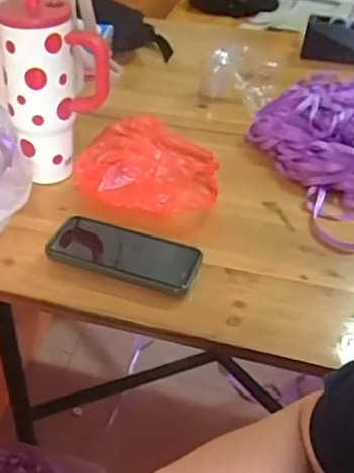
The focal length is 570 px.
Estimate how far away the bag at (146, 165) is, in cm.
73.6
